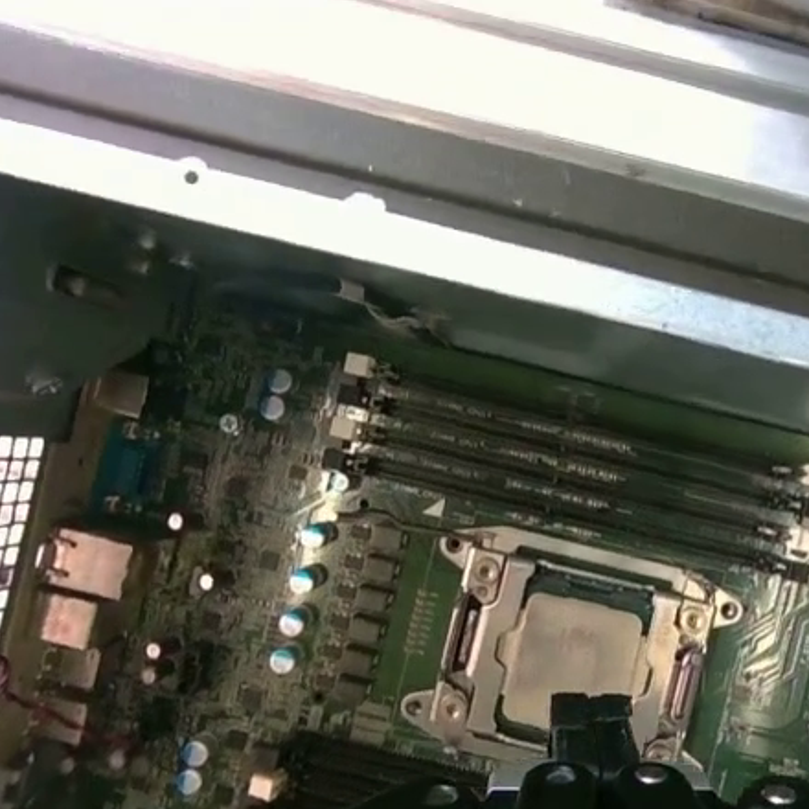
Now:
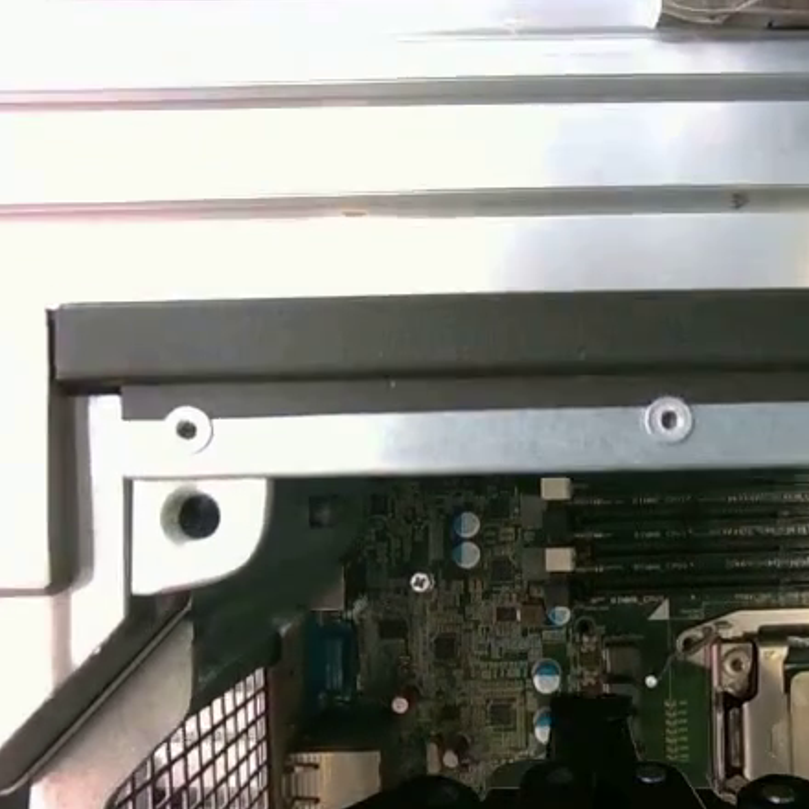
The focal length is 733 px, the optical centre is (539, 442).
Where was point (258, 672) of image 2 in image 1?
[36, 439]
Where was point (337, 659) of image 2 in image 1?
[135, 470]
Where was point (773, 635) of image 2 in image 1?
[526, 555]
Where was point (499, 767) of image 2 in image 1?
[255, 606]
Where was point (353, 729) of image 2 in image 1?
[125, 528]
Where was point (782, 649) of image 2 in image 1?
[529, 569]
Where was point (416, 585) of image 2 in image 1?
[225, 425]
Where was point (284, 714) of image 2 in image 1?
[60, 494]
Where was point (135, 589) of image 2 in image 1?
out of view
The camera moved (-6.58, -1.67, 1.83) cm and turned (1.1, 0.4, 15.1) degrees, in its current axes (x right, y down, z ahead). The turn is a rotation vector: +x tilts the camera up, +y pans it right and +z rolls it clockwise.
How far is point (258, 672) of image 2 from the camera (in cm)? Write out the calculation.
Same point in image 1: (36, 439)
Lens distortion: small
Corrected for the turn = (36, 439) rotated by (-1.1, -0.4, -15.1) degrees = (46, 586)
Shift in x = 46 − 258 = -212 px
Pixels from centre = 46 − 539 = -493 px
Depth = (focal length × move right − pixels from centre × move ahead) ÷ shift = (733 × (-6.58) − (-493) × 1.83) ÷ (-212) = (-4823.14 − (-902.19)) ÷ (-212) = -3920.95 ÷ (-212) = 18.5 cm
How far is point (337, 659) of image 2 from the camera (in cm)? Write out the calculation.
Same point in image 1: (135, 470)
Lens distortion: small
Corrected for the turn = (135, 470) rotated by (-1.1, -0.4, -15.1) degrees = (151, 590)
Shift in x = 151 − 337 = -186 px
Pixels from centre = 151 − 539 = -388 px
Depth = (focal length × move right − pixels from centre × move ahead) ÷ shift = (733 × (-6.58) − (-388) × 1.83) ÷ (-186) = (-4823.14 − (-710.04)) ÷ (-186) = -4113.1 ÷ (-186) = 22.1 cm
